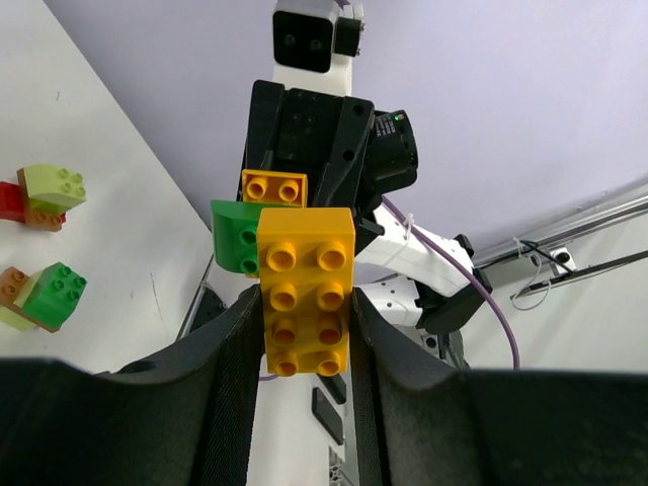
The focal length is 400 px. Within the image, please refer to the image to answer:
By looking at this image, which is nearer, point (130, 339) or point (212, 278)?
point (130, 339)

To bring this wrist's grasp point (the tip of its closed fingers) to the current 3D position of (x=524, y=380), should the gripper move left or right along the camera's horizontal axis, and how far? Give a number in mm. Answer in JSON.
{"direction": "right", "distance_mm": 23}

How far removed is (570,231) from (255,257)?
0.830 meters

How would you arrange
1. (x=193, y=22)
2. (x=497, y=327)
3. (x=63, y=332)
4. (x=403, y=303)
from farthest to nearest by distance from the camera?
1. (x=497, y=327)
2. (x=193, y=22)
3. (x=403, y=303)
4. (x=63, y=332)

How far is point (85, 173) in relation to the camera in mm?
513

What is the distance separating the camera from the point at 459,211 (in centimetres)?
82.1

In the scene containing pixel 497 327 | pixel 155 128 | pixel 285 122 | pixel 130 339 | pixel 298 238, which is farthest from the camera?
pixel 497 327

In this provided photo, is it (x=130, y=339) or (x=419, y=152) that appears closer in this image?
(x=130, y=339)

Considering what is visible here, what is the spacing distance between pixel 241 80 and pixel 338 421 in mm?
810

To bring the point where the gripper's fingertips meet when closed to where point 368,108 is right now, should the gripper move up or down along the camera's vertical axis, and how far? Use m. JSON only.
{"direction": "up", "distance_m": 0.106}

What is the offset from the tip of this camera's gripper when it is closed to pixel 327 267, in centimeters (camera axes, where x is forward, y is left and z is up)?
(-2.4, -0.7, 1.1)

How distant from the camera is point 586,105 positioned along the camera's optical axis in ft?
2.303

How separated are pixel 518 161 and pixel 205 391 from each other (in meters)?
0.819

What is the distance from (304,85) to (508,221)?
0.696 metres

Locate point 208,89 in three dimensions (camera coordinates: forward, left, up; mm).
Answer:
(669, 195, 265)

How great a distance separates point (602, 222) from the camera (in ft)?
2.632

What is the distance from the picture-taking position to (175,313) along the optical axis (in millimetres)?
579

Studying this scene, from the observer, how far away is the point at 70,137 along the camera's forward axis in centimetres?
51.1

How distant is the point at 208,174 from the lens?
75.2cm

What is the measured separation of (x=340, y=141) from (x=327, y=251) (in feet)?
0.462

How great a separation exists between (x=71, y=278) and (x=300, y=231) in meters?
0.320

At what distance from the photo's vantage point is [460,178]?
779mm

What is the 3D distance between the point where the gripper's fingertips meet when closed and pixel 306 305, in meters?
0.014

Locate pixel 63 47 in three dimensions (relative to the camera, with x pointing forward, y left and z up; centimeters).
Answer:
(56.7, 37.6, 28.7)

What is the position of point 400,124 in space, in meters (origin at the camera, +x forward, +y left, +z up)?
(0.343, -0.067, 0.105)

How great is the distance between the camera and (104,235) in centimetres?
50.5
